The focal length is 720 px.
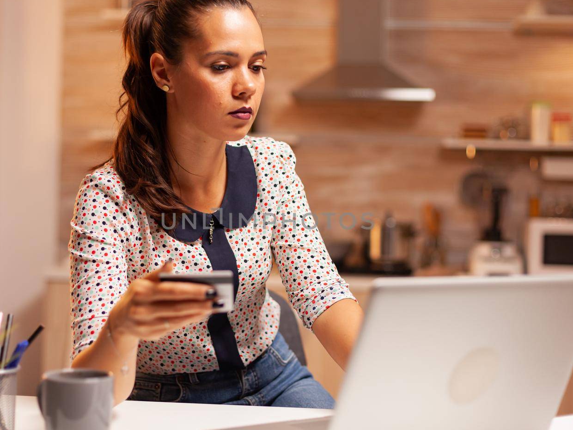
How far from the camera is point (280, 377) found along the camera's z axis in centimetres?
146

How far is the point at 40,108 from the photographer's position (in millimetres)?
3548

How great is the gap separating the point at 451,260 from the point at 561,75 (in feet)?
3.41

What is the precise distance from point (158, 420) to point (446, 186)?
2.81 metres

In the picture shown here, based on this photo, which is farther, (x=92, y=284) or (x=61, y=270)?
(x=61, y=270)

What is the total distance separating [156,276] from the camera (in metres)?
0.85

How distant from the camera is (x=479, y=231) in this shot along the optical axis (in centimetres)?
355

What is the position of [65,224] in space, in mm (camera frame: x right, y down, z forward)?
(-1118, 46, 3618)

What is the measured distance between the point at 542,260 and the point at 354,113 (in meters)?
1.12

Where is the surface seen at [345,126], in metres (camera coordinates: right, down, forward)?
(0.29, -0.44, 3.58)

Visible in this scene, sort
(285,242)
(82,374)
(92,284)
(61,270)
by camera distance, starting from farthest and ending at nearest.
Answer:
(61,270), (285,242), (92,284), (82,374)

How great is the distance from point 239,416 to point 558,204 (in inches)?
113

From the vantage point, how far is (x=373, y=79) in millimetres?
3344

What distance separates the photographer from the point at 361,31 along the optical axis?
11.3 ft

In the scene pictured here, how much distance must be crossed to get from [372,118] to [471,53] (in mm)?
567

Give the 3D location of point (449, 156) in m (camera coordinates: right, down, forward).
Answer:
(0.80, -0.29, 3.56)

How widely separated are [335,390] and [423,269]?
71 cm

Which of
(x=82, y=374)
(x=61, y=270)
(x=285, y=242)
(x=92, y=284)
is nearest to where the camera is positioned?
(x=82, y=374)

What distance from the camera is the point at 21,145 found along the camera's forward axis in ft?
11.6

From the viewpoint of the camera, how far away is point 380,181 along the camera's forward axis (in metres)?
3.59

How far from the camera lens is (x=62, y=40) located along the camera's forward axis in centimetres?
358

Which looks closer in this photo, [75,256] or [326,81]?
[75,256]

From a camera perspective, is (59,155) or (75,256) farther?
(59,155)
